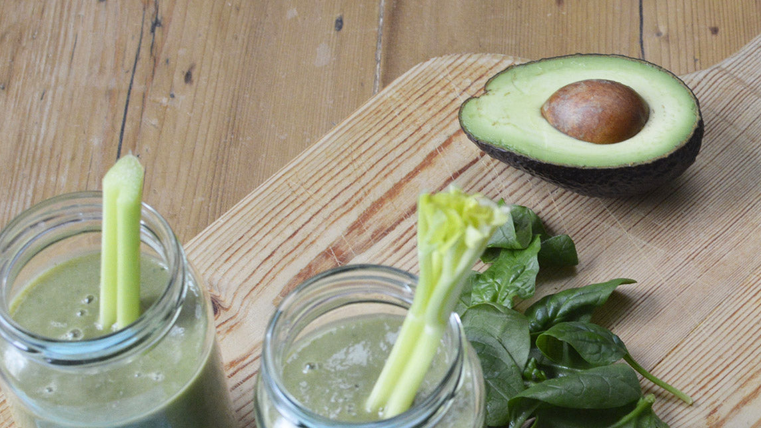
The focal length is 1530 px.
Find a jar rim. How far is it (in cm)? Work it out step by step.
Position in the image: (376, 425)
Opposite edges: (280, 303), (437, 413)
Apparent size = √((437 − 280)² + (413 − 303)²) = 192 px
Actual size ≈ 6.6 cm
Depth = focal length × actual size / apparent size = 1530 × 6.6 / 192 = 52.6 cm
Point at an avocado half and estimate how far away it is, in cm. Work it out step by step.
Position in the image: (570, 155)
Opposite edges: (459, 113), (702, 137)
Apparent size = √((702 − 459)² + (137 − 113)²) = 244 px
Actual size ≈ 11.4 cm
Depth = focal length × actual size / apparent size = 1530 × 11.4 / 244 = 71.5 cm
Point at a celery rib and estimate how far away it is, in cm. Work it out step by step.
Position in the image: (434, 291)
Opposite edges: (385, 417), (470, 195)
Apparent size = √((470 − 385)² + (417 − 195)²) = 238 px
Actual size ≈ 7.7 cm
Depth = focal length × actual size / apparent size = 1530 × 7.7 / 238 = 49.5 cm
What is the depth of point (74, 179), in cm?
87.8
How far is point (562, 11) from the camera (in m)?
0.923
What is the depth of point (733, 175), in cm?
73.6
